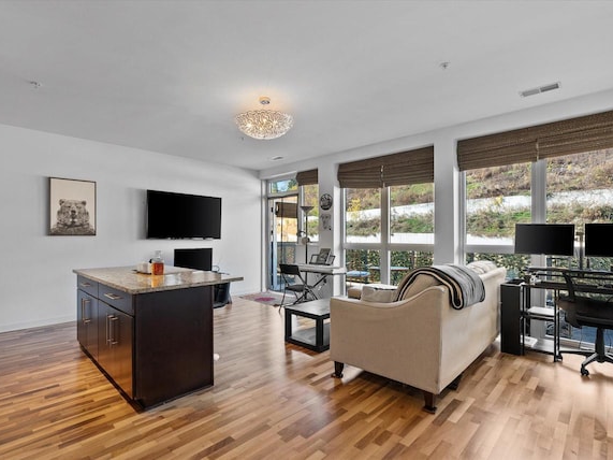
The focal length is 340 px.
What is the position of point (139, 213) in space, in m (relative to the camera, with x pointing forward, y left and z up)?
(5.43, 2.71, 0.27)

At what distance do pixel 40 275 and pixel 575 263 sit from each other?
6518 mm

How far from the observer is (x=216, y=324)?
457 cm

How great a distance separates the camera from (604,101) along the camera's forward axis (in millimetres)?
3470

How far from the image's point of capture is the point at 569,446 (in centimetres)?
202

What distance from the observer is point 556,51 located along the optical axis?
2692 millimetres

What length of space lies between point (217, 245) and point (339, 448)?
500 cm

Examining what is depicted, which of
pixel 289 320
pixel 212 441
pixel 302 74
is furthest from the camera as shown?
pixel 289 320

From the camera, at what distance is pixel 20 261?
168 inches

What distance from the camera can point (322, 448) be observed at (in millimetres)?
1960

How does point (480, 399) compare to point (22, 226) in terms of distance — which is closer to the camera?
point (480, 399)

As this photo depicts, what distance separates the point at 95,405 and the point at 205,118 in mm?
3093

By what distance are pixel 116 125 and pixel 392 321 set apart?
158 inches

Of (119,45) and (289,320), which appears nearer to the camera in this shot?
(119,45)

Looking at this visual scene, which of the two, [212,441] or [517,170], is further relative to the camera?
[517,170]

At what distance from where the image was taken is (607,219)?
3.63 metres

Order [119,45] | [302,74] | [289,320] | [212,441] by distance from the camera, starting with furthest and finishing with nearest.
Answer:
[289,320] → [302,74] → [119,45] → [212,441]

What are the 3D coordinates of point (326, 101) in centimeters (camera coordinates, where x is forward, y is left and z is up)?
(359, -21, 135)

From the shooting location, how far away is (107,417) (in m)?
2.24

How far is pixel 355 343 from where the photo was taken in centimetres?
279

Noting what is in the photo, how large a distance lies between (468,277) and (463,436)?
43.9 inches

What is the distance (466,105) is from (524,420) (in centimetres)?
302

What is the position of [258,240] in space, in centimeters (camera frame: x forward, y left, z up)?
(721, 103, -22)
